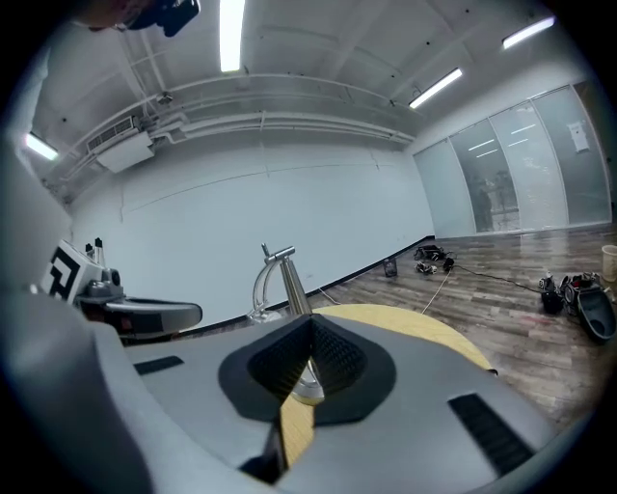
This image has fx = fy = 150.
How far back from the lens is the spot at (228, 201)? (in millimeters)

It's roughly 2056 mm from the lens.

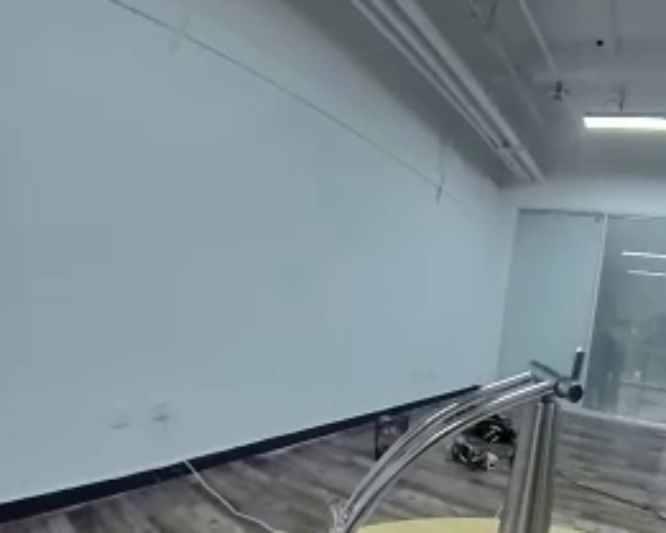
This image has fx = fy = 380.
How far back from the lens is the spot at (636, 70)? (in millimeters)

It's roughly 2796 mm from the lens.

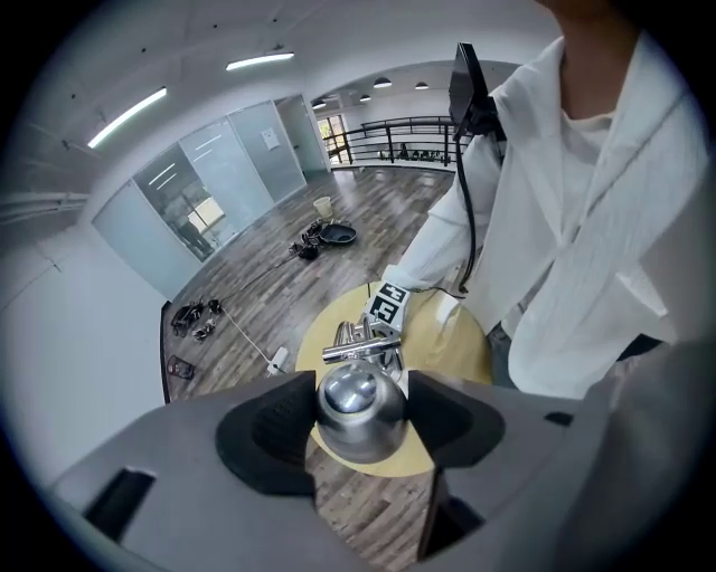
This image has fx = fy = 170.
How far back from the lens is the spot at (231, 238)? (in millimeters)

It's roughly 3238 mm from the lens.

